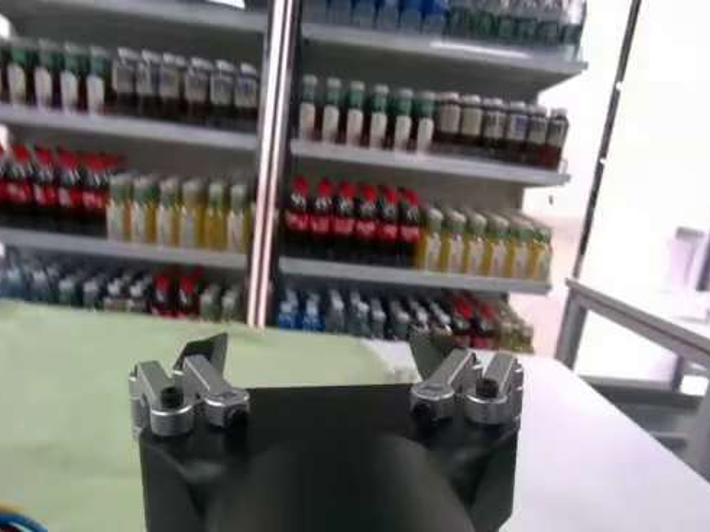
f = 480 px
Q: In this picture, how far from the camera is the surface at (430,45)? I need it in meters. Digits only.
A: 1.46
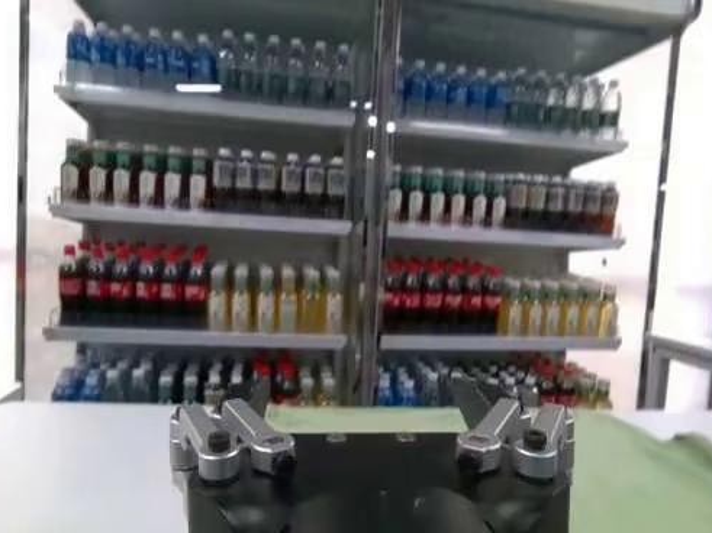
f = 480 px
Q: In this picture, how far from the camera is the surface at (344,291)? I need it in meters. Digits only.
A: 1.54
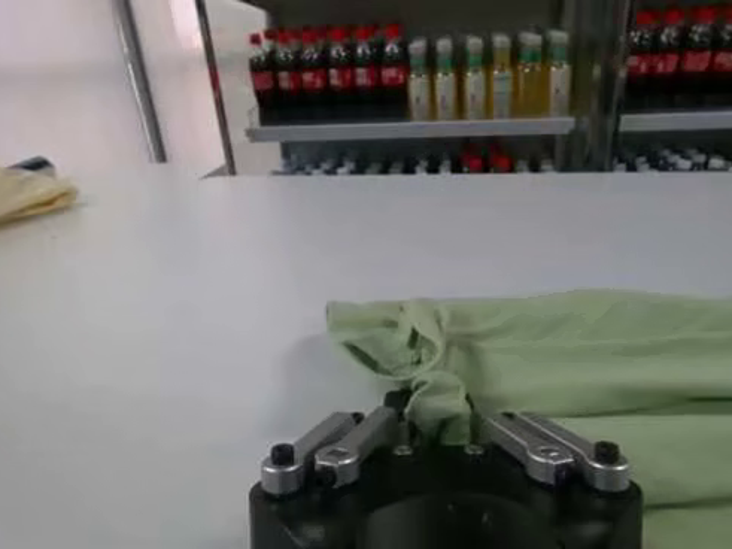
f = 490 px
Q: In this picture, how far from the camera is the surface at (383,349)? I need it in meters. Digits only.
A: 0.28
